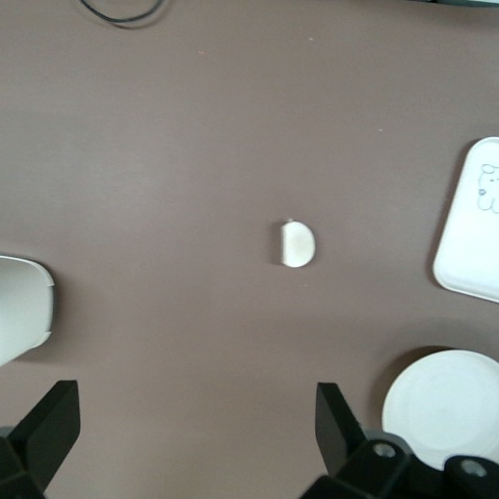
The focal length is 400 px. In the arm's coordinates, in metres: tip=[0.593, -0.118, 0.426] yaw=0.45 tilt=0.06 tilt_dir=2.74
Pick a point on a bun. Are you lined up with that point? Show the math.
Bun: at (299, 244)
Where the gripper would land: (227, 283)
Offset right in the picture ≈ 0.102 m
Offset up in the picture ≈ 0.055 m
Picture right, in the arm's axes = (cos(yaw), sin(yaw)) = (cos(0.45), sin(0.45)) = (0.900, 0.435)
Picture up, in the arm's axes = (-sin(yaw), cos(yaw)) = (-0.435, 0.900)
Move = offset right * picture right + offset up * picture up = 0.102 * (0.900, 0.435) + 0.055 * (-0.435, 0.900) = (0.068, 0.094) m
Target = tip + move = (0.593, -0.118) + (0.068, 0.094) = (0.661, -0.024) m
Distance to move = sqrt(0.068^2 + 0.094^2) = 0.116 m
Lined up (within 0.02 m)? 0.116 >= 0.02, so no
